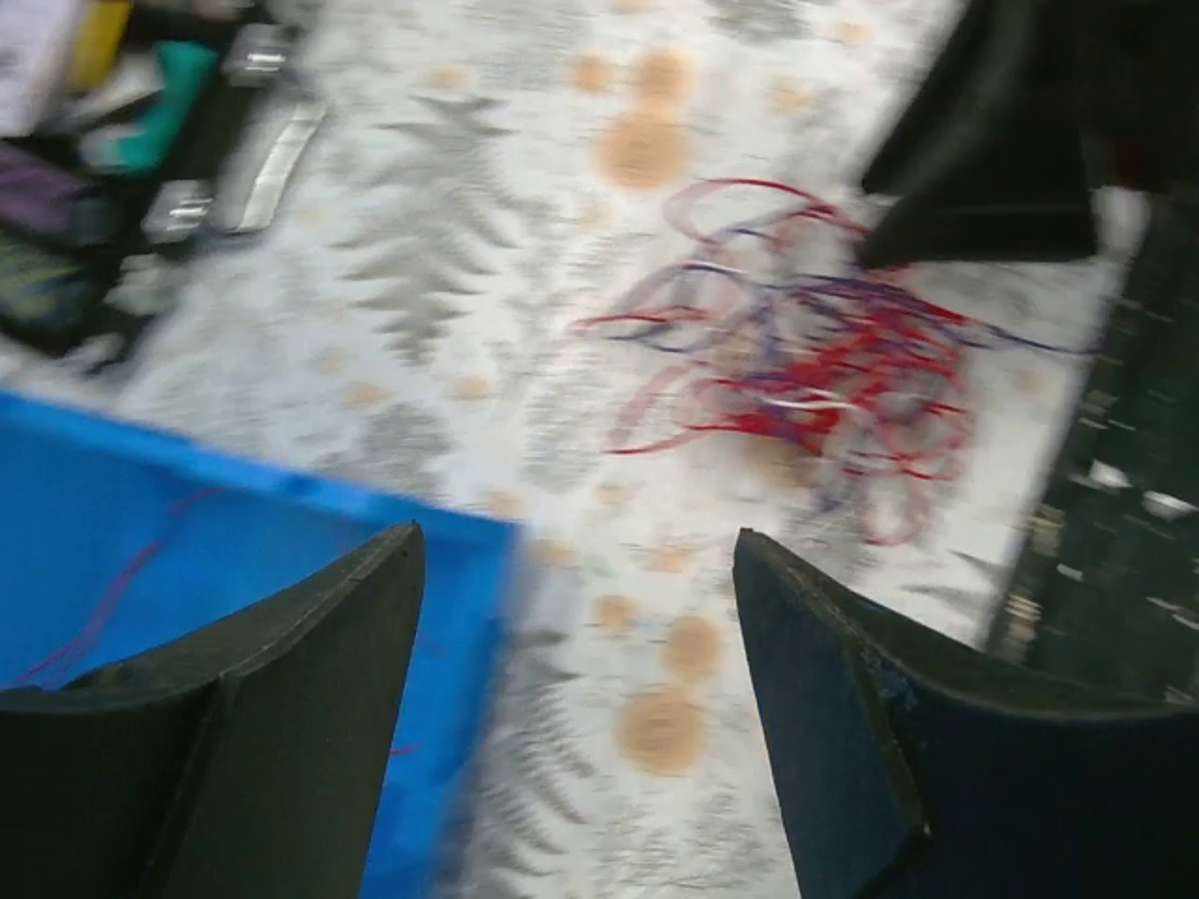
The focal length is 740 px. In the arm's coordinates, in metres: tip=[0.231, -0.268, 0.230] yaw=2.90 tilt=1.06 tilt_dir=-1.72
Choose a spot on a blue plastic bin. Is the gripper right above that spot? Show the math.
Blue plastic bin: pixel (88, 486)
Going straight down, the gripper lands at: (649, 570)
Gap right in the picture ≈ -0.282 m
Gap up in the picture ≈ 0.040 m
Picture right, in the arm's axes = (cos(yaw), sin(yaw)) = (cos(2.90), sin(2.90)) = (-0.971, 0.239)
Picture up, in the arm's axes = (-sin(yaw), cos(yaw)) = (-0.239, -0.971)
Move = gap right · picture right + gap up · picture up = -0.282 · (-0.971, 0.239) + 0.040 · (-0.239, -0.971) = (0.264, -0.106) m
New position = tip + move = (0.231, -0.268) + (0.264, -0.106) = (0.495, -0.374) m
Distance to move = √(0.264² + (-0.106)²) = 0.284 m
Lined up (within 0.02 m)? 0.284 ≥ 0.02, so no
